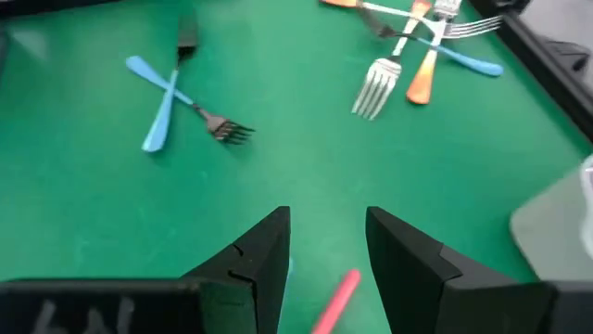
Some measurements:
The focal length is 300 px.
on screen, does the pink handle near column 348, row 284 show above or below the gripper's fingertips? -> In the image, the pink handle near column 348, row 284 is below the gripper's fingertips.
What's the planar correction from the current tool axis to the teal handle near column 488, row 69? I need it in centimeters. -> The in-plane displacement from the gripper axis to the teal handle near column 488, row 69 amounts to 19.4 centimeters right and 4.3 centimeters up.
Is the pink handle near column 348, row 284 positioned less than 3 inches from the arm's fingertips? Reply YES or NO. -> NO.
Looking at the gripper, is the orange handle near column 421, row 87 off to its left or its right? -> I'm going with right.
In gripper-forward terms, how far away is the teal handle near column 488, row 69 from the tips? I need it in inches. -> The teal handle near column 488, row 69: 9.7 inches.
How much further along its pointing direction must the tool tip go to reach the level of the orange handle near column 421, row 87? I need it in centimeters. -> 22.1 centimeters ahead.
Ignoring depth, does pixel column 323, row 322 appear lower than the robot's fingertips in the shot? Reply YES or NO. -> YES.
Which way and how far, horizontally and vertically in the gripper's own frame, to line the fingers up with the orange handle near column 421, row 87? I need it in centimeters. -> The gripper should go 11.2 centimeters right and 2.5 centimeters up.
